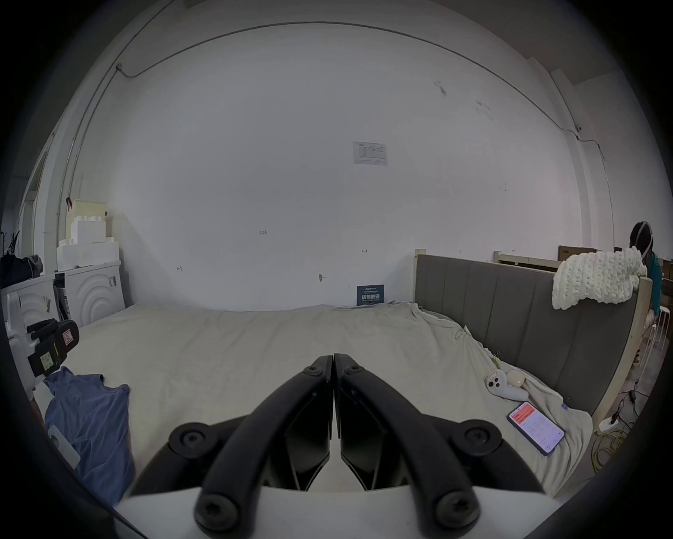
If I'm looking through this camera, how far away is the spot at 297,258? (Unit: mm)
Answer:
The spot at 297,258 sits about 1179 mm away.
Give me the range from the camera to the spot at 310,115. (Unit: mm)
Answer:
The camera is 1061 mm from the spot at 310,115.
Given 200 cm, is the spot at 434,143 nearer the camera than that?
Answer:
Yes.
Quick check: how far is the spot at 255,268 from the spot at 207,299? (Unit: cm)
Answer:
I get 41.1 cm.
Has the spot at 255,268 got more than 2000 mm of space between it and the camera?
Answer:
No.
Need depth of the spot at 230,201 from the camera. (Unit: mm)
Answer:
Estimated at 1084 mm.
